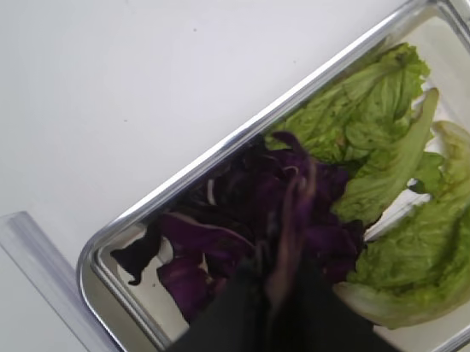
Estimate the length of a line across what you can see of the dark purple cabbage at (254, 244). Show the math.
Actual size ≈ 10.7 cm
Endpoints: (175, 302), (347, 176)
Apparent size = √((347 - 175)² + (302 - 176)²) = 213 px
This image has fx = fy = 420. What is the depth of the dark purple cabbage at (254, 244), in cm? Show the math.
Distance from the camera = focal length · actual size / apparent size = 420 · 10.7 / 213 = 21.1 cm
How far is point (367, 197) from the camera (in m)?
0.214
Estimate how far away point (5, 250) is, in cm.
23.6
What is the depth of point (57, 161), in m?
0.232
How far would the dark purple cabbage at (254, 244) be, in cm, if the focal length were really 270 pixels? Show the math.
Distance from the camera = focal length · actual size / apparent size = 270 · 10.7 / 213 = 13.6 cm
